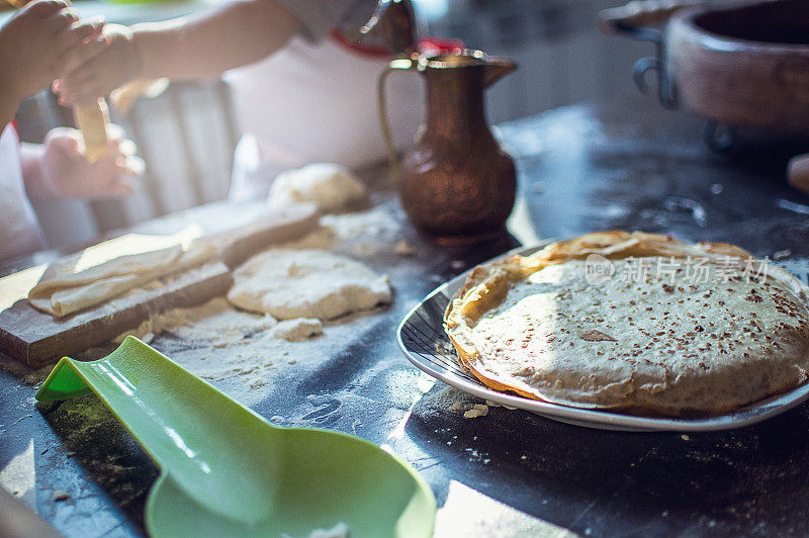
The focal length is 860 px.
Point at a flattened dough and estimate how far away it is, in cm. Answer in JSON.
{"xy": [109, 274], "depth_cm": 68.9}
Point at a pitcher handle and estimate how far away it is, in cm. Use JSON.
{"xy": [384, 112], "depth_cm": 79.4}
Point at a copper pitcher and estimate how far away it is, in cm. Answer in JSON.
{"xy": [453, 152], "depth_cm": 74.8}
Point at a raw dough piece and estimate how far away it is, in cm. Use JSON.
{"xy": [306, 285], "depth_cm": 70.2}
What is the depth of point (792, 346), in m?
0.521
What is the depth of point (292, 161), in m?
1.084
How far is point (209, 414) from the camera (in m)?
0.528
